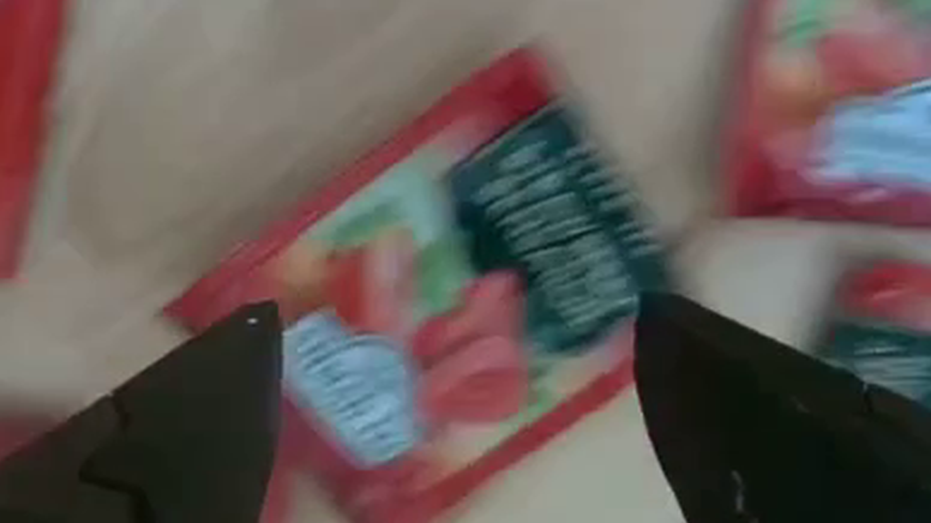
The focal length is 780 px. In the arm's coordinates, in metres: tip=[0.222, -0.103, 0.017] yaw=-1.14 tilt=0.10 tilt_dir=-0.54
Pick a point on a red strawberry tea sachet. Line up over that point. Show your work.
Red strawberry tea sachet: at (457, 272)
Going straight down, the gripper lands at: (426, 245)
Offset right in the image ≈ 0.006 m
Offset up in the image ≈ -0.005 m
Image right, in the arm's axes = (cos(yaw), sin(yaw)) = (cos(-1.14), sin(-1.14)) = (0.418, -0.909)
Image up, in the arm's axes = (-sin(yaw), cos(yaw)) = (0.909, 0.418)
Move = offset right × image right + offset up × image up = 0.006 × (0.418, -0.909) + (-0.005) × (0.909, 0.418) = (-0.002, -0.008) m
Target = tip + move = (0.222, -0.103) + (-0.002, -0.008) = (0.220, -0.111) m
Length of the move = √((-0.002)² + (-0.008)²) = 0.008 m
Lined up to begin with (within 0.02 m)? 0.008 < 0.02, so yes
